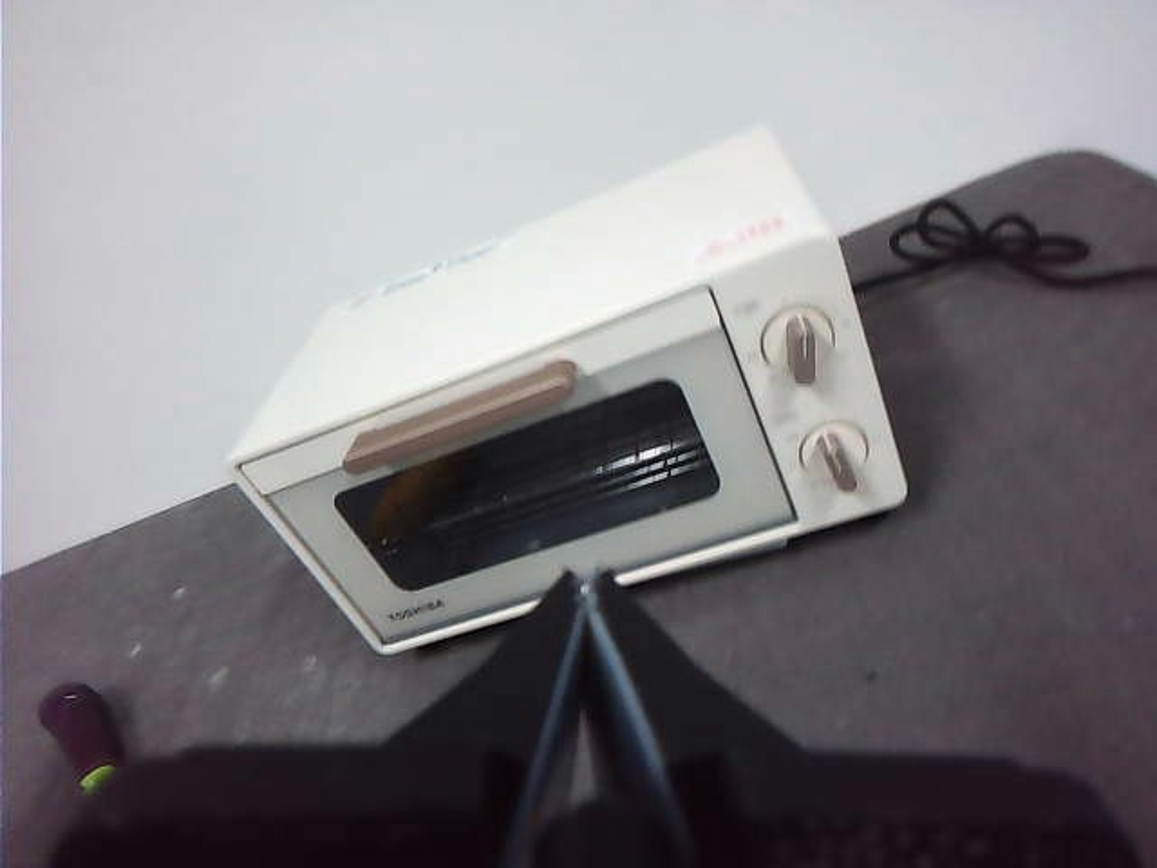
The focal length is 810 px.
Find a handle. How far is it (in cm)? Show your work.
Location: (539, 389)
Edge pixels: (344, 461), (575, 375)
Size in pixels = √((575 − 344)² + (461 − 375)²) = 246 px
Physical size ≈ 13.7 cm
Depth = focal length × physical size ÷ size in pixels = 810 × 13.7 ÷ 246 = 45.1 cm
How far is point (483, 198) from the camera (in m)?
0.815
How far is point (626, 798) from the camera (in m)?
0.094
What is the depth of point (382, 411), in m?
0.451
